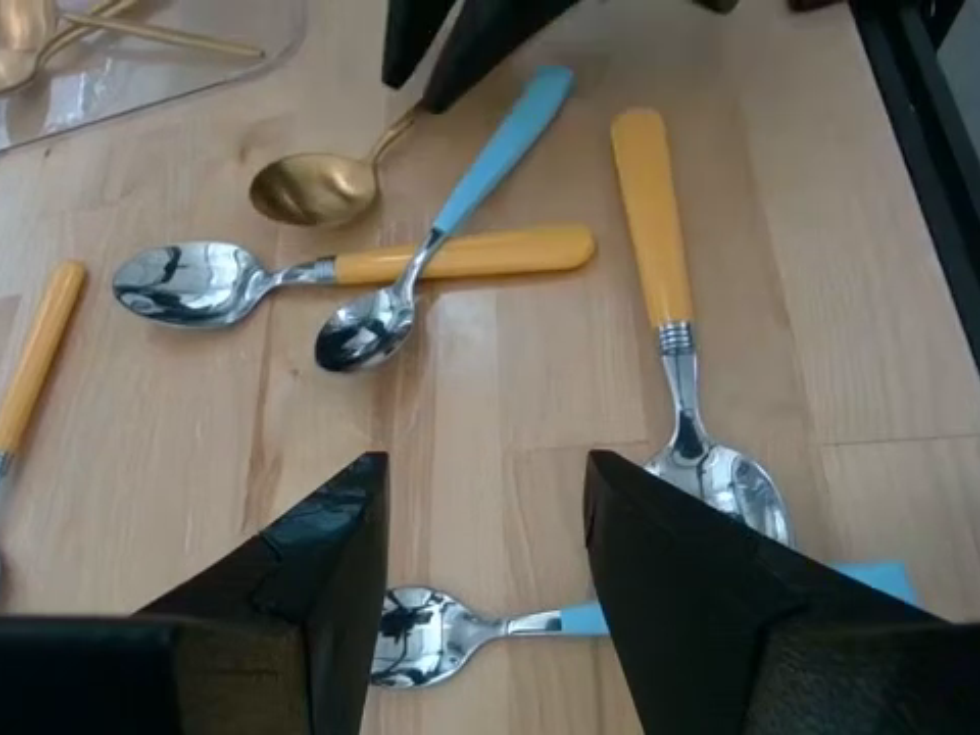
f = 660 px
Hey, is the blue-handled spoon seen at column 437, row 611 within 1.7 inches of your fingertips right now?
Nope.

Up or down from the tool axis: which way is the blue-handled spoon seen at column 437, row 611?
Down.

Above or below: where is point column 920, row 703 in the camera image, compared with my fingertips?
Below.

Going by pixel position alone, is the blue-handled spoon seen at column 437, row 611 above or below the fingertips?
Below.

